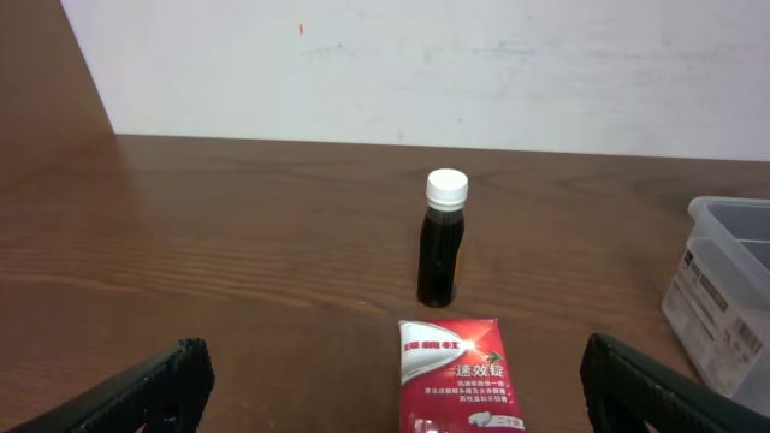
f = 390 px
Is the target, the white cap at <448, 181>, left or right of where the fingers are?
Right.

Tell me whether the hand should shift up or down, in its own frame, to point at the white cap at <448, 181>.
Down.

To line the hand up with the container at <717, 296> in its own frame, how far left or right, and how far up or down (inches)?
Right by 8.8 in and down by 3.6 in.

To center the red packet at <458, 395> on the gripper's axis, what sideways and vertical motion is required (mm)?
Right by 41 mm and down by 118 mm.

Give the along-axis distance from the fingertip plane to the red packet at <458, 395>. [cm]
8.5 cm.

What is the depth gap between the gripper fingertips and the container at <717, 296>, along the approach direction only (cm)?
14.2 cm.

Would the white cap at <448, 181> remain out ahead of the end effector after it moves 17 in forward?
Nope.

